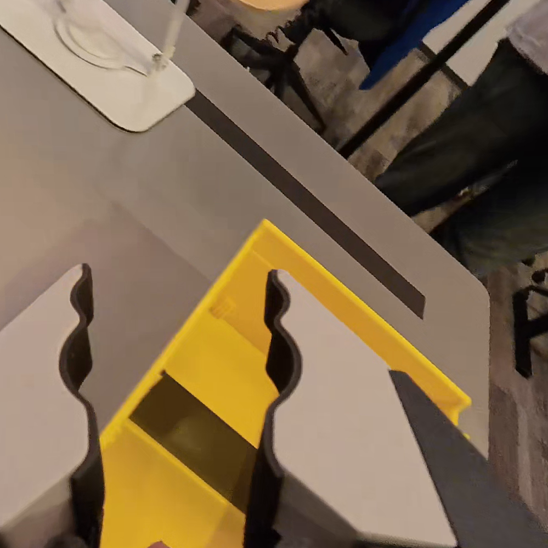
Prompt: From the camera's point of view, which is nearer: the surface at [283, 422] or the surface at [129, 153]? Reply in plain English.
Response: Between the surface at [129, 153] and the surface at [283, 422], the nearer to the camera turns out to be the surface at [283, 422].

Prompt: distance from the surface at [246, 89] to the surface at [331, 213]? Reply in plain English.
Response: The actual distance between the surface at [246, 89] and the surface at [331, 213] is close to 21.8 cm.

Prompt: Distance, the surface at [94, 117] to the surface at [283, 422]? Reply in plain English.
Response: The real-world distance between the surface at [94, 117] and the surface at [283, 422] is approximately 44.1 cm.

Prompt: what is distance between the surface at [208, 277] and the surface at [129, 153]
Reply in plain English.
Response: The distance separating the surface at [208, 277] and the surface at [129, 153] is roughly 15.3 cm.

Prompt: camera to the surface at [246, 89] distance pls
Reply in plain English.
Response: The distance between the lens and the surface at [246, 89] is 65.5 cm.

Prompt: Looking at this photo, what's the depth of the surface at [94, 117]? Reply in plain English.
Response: The surface at [94, 117] is at a depth of 43.4 cm.

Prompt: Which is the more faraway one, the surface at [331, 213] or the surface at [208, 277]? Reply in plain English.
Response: When the surface at [331, 213] and the surface at [208, 277] are compared by camera distance, the farther is the surface at [331, 213].

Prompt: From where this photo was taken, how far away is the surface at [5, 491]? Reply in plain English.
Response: The range from the camera to the surface at [5, 491] is 5.7 cm.

